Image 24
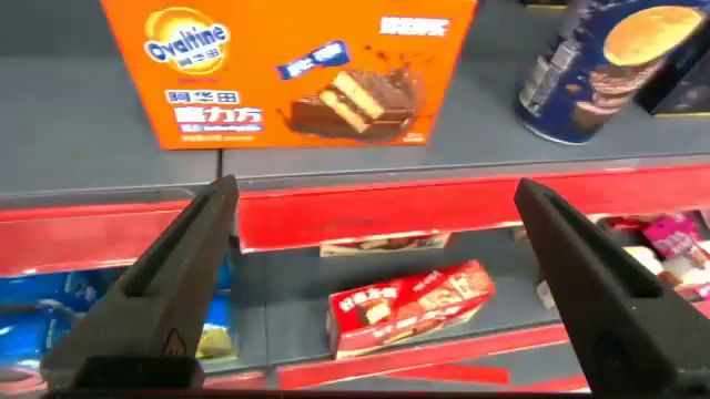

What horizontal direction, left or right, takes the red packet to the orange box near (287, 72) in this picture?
Left.
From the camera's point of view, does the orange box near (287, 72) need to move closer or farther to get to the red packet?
Farther.
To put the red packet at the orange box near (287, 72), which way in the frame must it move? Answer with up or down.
Up.
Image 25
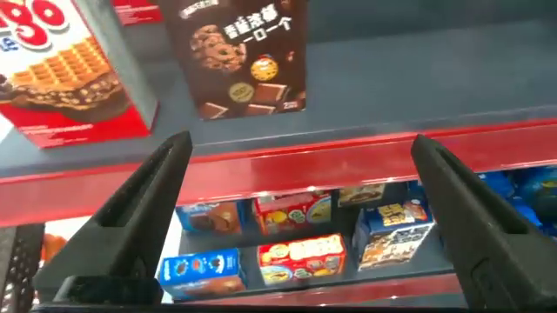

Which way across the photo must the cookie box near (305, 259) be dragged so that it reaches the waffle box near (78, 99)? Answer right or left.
Left.
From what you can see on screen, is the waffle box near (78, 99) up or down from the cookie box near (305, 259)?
Up.
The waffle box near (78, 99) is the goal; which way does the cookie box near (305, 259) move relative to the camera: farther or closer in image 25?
Closer.
